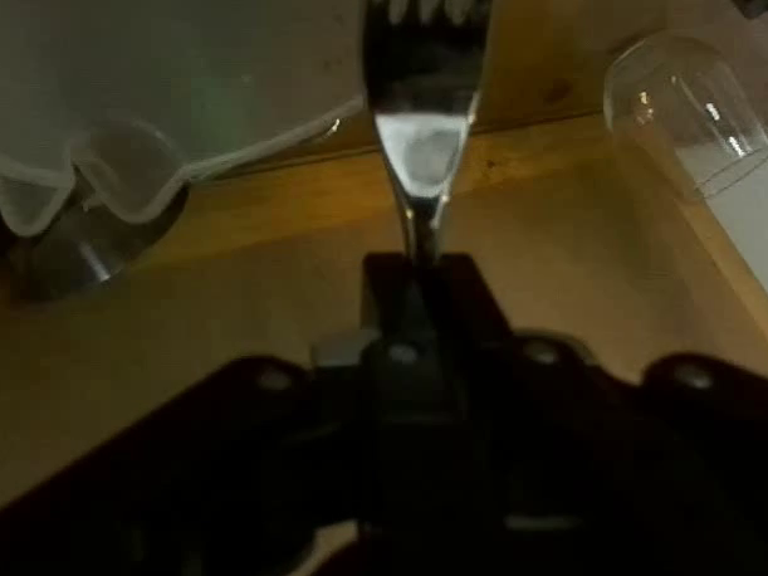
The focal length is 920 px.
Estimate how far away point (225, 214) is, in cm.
52.8
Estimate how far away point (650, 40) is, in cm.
66.1
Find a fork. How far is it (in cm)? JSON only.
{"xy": [427, 42], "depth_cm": 15.4}
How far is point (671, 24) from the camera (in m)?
0.66
